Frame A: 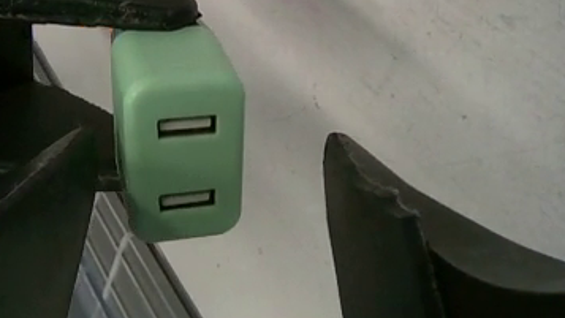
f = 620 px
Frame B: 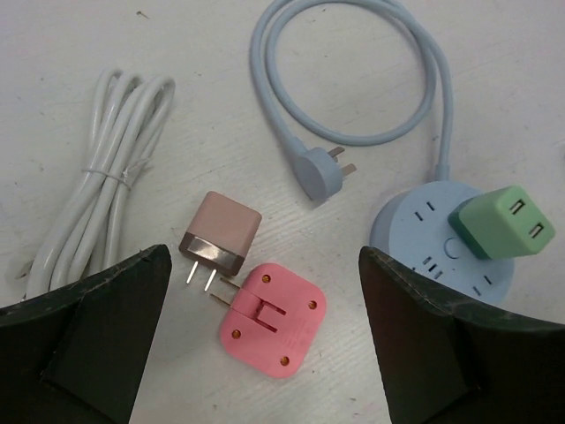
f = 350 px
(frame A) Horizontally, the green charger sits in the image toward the left.
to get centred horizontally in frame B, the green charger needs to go left.
